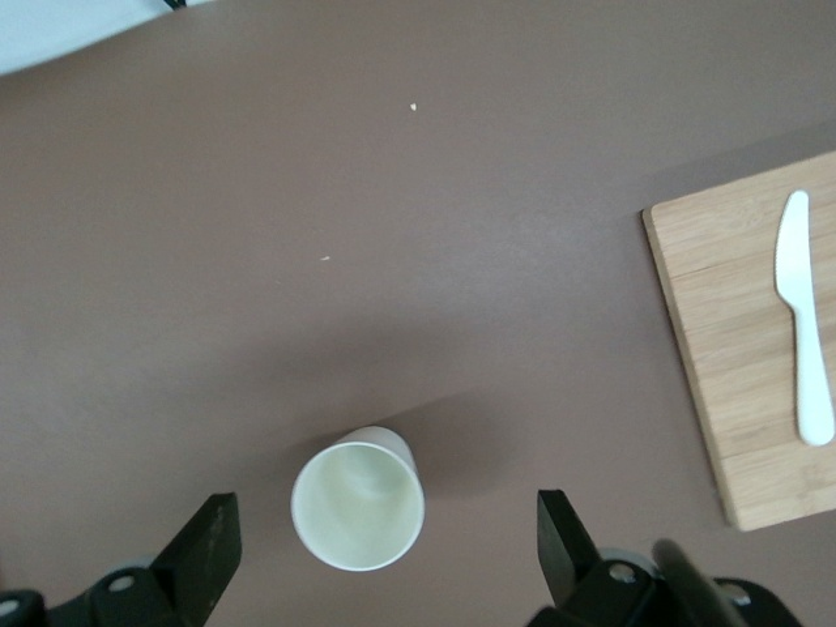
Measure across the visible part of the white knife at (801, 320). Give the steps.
True size ≈ 16.8 cm
Edges: (787, 200), (816, 445)
Size in the image = √((816 - 787)² + (445 - 200)²) = 247 px
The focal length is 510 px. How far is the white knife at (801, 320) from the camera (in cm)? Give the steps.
Distance from the camera = focal length · true size / size in the image = 510 · 16.8 / 247 = 34.7 cm
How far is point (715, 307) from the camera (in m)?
0.34
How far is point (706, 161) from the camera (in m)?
0.36
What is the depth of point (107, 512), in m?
0.38
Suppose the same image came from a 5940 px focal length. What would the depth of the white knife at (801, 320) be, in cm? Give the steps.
Distance from the camera = focal length · true size / size in the image = 5940 · 16.8 / 247 = 404.0 cm
